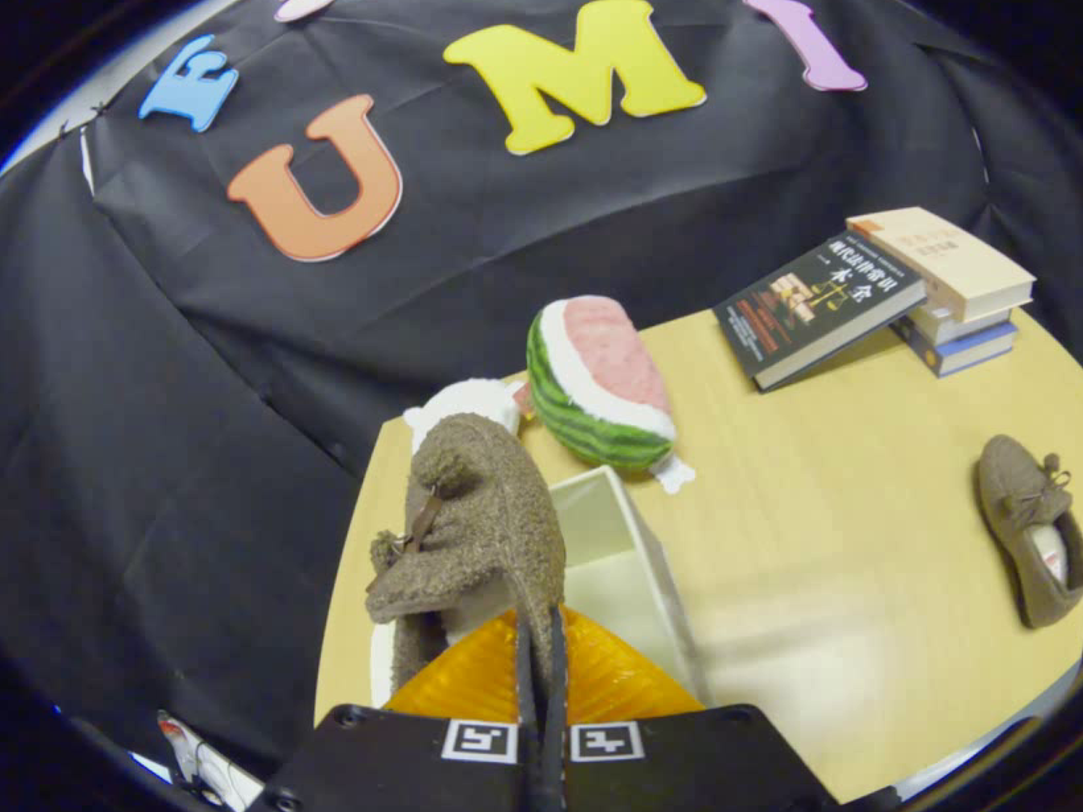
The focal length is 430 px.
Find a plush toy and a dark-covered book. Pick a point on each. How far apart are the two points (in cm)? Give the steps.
Plush toy: at (596, 383), depth ≈ 44.0 cm
Dark-covered book: at (843, 291), depth ≈ 42.4 cm
Gap in the image plane ≈ 35.1 cm
Depth gap = 44.0 - 42.4 = 1.6 cm
Total distance = √(gap in the image plane² + depth gap²) = √(35.1² + 1.6²) = 35.1 cm
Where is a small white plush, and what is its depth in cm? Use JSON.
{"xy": [478, 396], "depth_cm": 54.2}
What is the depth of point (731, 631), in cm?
30.9
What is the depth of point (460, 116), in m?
0.49
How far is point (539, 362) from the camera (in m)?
0.50
